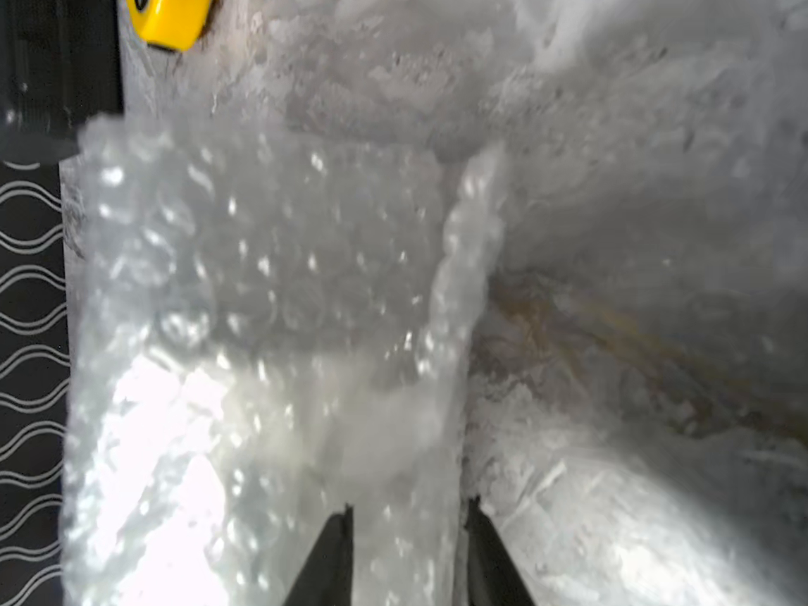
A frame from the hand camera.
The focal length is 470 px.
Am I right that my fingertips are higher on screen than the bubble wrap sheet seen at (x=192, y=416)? No.
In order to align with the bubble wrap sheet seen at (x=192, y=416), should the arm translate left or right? Left, I think.
